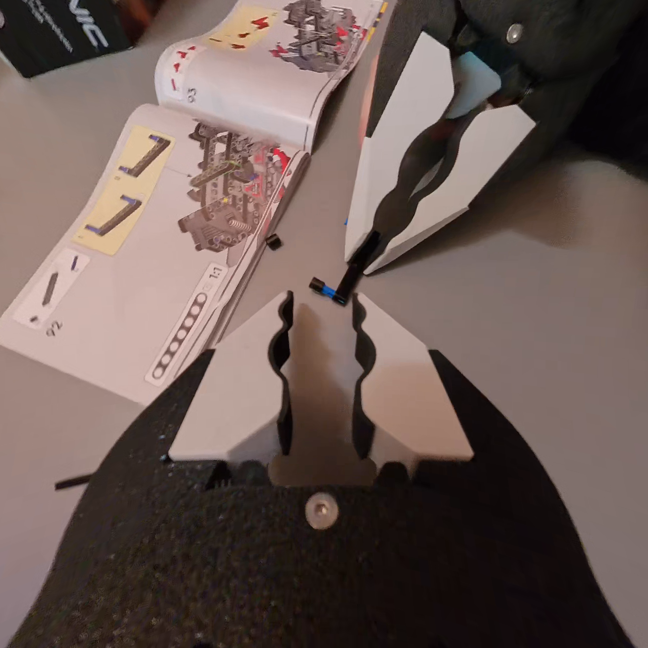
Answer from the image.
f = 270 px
Operator: What's the camera's distance to the pin at (328, 289) in cm? No need to be exact.
Robot: 16 centimeters.
Operator: Is the spot at (322, 78) further back in the scene than the beam at (352, 275)?
Robot: Yes.
Operator: The open instruction booklet at (158, 245) closer than 30 centimeters to the lens?
Robot: Yes.
Operator: the spot at (194, 20) vs the loose black bush at (273, 242), which is further away
Robot: The spot at (194, 20).
